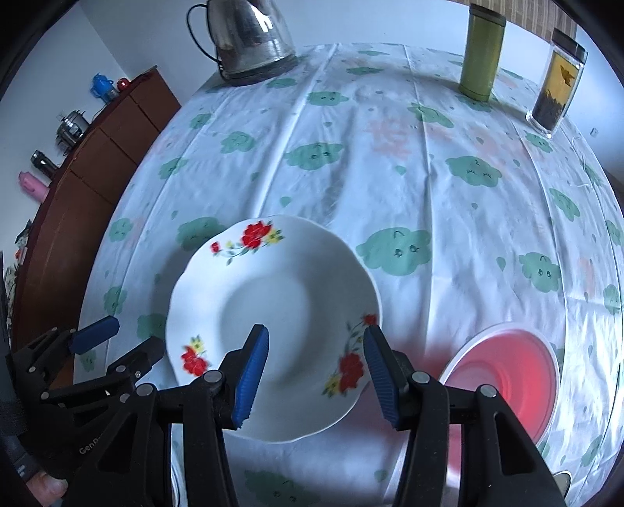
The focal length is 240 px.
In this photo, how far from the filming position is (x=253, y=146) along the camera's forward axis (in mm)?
277

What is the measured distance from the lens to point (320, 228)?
18.3 cm

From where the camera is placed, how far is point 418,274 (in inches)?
7.31

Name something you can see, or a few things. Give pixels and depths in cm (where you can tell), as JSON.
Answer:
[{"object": "clear jar", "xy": [558, 78]}, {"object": "steel kettle", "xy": [250, 39]}, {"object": "plate", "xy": [273, 308], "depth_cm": 19.8}, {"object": "red bowl", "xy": [503, 374], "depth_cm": 13.8}, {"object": "green canister", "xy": [482, 55]}]

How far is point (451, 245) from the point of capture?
0.19 meters

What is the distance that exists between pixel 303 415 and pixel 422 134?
315mm

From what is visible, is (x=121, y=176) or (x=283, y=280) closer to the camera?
(x=283, y=280)

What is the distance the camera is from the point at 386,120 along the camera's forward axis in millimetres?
256

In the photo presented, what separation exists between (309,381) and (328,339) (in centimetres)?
3.6

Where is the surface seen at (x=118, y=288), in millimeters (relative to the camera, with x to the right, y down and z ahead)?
(-267, 27, 244)

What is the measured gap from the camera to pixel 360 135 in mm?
251

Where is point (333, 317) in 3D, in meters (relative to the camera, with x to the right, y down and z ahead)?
(0.014, 0.038, 0.182)

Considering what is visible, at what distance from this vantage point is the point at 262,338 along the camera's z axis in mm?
104

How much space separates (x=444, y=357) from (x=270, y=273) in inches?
6.39

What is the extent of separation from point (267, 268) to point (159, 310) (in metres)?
0.14

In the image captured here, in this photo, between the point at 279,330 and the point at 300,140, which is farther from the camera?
the point at 300,140

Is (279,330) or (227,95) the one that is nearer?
(279,330)

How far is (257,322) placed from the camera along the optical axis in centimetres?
19.6
